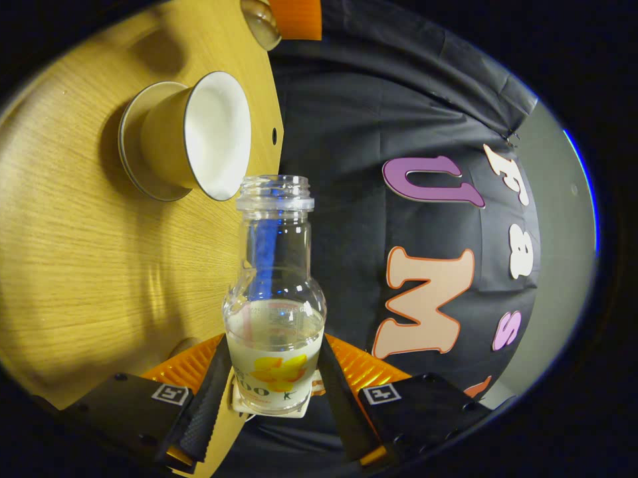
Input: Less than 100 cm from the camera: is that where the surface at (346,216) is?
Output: yep
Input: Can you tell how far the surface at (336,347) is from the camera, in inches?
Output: 4.6 in
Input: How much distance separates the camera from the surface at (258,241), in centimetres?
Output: 9.6 cm
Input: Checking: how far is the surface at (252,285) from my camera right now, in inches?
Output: 3.9 in
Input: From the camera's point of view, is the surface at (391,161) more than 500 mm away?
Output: yep
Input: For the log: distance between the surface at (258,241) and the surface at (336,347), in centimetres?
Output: 9.1 cm
